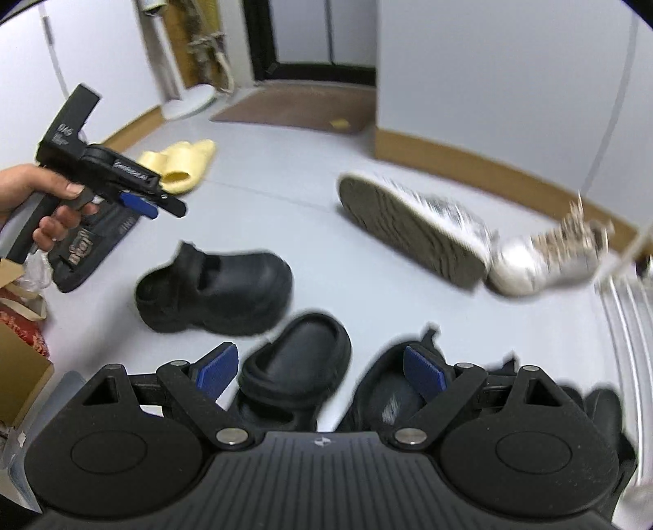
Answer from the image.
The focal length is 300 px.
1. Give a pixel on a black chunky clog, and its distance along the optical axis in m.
216,292, 0.38m
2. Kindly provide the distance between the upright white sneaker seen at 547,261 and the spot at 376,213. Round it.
My estimate is 0.30m.
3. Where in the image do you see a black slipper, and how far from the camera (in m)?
87,248, 0.50m
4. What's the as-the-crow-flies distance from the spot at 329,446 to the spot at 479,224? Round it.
Close to 0.46m.
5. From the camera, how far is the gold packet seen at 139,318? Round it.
The camera can't see the gold packet from here.
